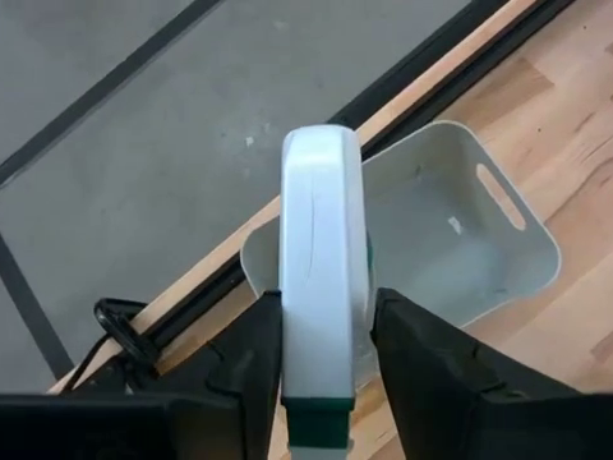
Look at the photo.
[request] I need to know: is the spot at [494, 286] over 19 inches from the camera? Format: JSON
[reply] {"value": false}
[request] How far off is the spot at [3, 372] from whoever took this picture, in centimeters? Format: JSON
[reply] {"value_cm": 132.3}
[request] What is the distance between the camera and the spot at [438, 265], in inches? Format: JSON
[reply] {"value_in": 14.4}
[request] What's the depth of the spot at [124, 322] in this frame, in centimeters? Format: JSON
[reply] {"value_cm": 38.2}
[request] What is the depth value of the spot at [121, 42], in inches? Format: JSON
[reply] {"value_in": 61.2}
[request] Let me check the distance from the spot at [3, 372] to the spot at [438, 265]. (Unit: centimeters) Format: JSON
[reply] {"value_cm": 154.2}
